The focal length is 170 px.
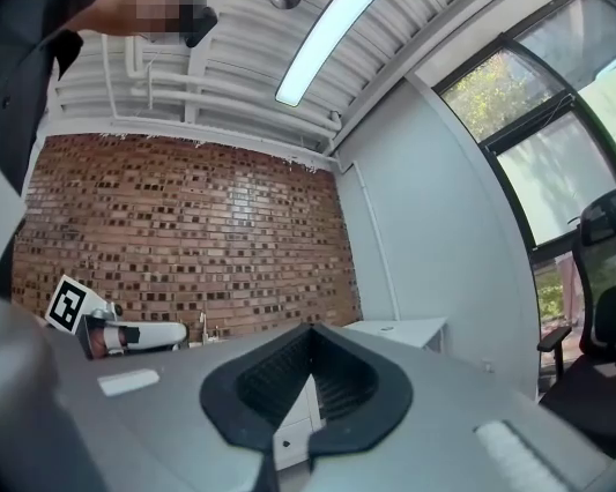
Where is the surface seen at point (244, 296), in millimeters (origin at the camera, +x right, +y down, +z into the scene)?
(-445, 354, 1174)

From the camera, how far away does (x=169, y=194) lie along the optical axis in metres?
1.093

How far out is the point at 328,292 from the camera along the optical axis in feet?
4.960

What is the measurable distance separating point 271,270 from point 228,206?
615 mm

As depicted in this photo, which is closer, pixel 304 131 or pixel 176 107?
pixel 176 107

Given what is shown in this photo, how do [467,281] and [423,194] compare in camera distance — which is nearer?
[467,281]

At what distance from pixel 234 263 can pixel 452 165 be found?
1670 mm

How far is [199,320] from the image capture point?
985 mm

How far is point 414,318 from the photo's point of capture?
1148mm

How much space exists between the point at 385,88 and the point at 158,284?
8.015ft

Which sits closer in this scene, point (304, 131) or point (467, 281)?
point (467, 281)

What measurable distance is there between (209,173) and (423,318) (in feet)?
6.624

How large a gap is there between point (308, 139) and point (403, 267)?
1.893m

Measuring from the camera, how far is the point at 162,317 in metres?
0.877

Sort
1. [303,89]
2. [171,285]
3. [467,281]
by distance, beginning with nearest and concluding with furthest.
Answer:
1. [467,281]
2. [171,285]
3. [303,89]

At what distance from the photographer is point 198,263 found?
108.5 centimetres

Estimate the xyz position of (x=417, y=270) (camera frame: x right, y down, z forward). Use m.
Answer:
(0.804, 0.189, 1.154)

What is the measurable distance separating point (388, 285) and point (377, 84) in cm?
189.3

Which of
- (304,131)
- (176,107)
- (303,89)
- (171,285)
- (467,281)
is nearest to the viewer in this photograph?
(467,281)

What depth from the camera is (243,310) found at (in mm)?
1142

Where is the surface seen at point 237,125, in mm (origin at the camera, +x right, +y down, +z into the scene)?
(-817, -1372, 1682)

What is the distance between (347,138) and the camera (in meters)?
1.849

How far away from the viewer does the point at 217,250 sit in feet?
3.864
